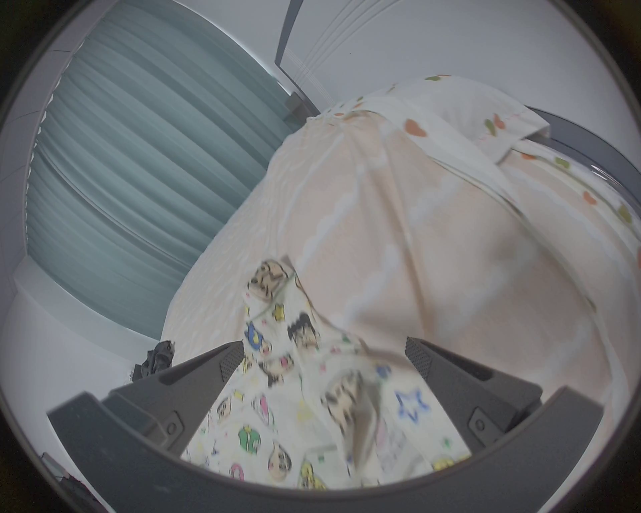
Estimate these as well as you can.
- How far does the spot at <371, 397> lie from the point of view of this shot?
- 0.11 m
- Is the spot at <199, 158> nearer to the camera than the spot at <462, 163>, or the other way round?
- the spot at <462, 163>
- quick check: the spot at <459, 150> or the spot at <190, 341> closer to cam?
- the spot at <459, 150>
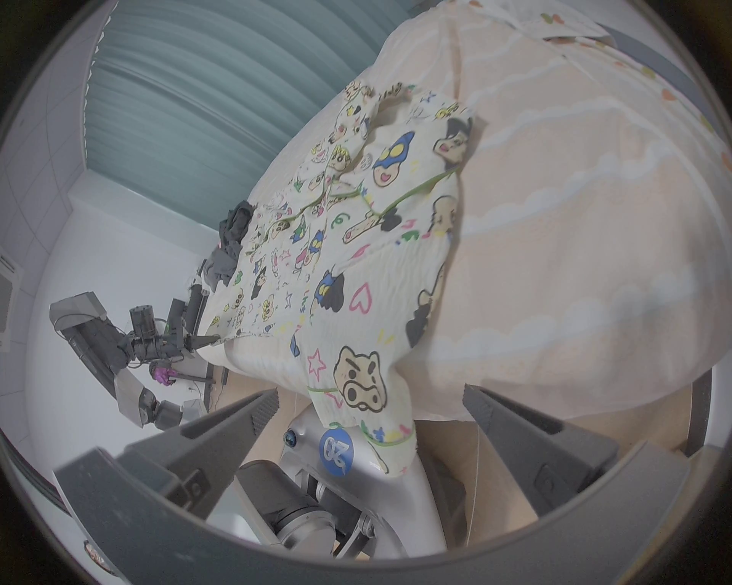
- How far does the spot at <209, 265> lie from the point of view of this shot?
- 0.97 m
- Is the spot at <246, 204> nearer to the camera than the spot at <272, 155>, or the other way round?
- the spot at <246, 204>
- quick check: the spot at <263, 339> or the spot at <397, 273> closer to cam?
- the spot at <397, 273>
